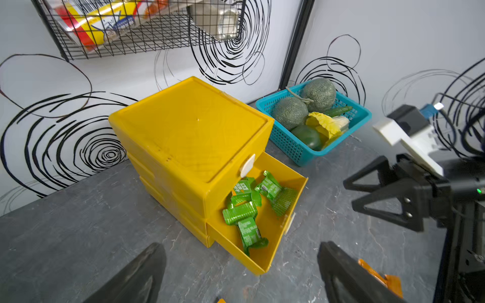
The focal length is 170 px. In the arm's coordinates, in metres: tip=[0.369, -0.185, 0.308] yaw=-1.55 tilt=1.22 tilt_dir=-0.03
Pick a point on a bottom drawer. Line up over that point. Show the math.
Bottom drawer: at (282, 173)
Going straight down, the gripper lands at: (220, 298)
Offset right in the image ≈ 0.115 m
Offset up in the image ≈ 0.194 m
Image right, in the arm's axes = (cos(yaw), sin(yaw)) = (cos(-1.55), sin(-1.55)) = (0.021, -1.000)
Image up, in the arm's axes = (-sin(yaw), cos(yaw)) = (1.000, 0.021)
Move = offset right · image right + offset up · image up = 0.115 · (0.021, -1.000) + 0.194 · (1.000, 0.021) = (0.196, -0.111) m
New position = tip + move = (0.369, -0.185) + (0.196, -0.111) = (0.565, -0.296) m
Length of the move = √(0.196² + (-0.111)²) = 0.225 m
Lined up already (within 0.02 m)? 0.225 ≥ 0.02, so no
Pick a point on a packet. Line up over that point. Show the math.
Packet: at (253, 241)
Going straight down, the gripper lands at: (220, 298)
Offset right in the image ≈ 0.048 m
Offset up in the image ≈ 0.066 m
Image right, in the arm's axes = (cos(yaw), sin(yaw)) = (cos(-1.55), sin(-1.55)) = (0.021, -1.000)
Image up, in the arm's axes = (-sin(yaw), cos(yaw)) = (1.000, 0.021)
Move = offset right · image right + offset up · image up = 0.048 · (0.021, -1.000) + 0.066 · (1.000, 0.021) = (0.067, -0.047) m
New position = tip + move = (0.369, -0.185) + (0.067, -0.047) = (0.436, -0.232) m
Length of the move = √(0.067² + (-0.047)²) = 0.082 m
Lined up already (within 0.02 m)? 0.082 ≥ 0.02, so no
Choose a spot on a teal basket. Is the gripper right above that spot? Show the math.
Teal basket: at (298, 152)
Going straight down, the gripper lands at: (220, 298)
Offset right in the image ≈ 0.199 m
Offset up in the image ≈ 0.307 m
Image right, in the arm's axes = (cos(yaw), sin(yaw)) = (cos(-1.55), sin(-1.55)) = (0.021, -1.000)
Image up, in the arm's axes = (-sin(yaw), cos(yaw)) = (1.000, 0.021)
Move = offset right · image right + offset up · image up = 0.199 · (0.021, -1.000) + 0.307 · (1.000, 0.021) = (0.311, -0.193) m
New position = tip + move = (0.369, -0.185) + (0.311, -0.193) = (0.680, -0.378) m
Length of the move = √(0.311² + (-0.193)²) = 0.366 m
Lined up (within 0.02 m)? 0.366 ≥ 0.02, so no
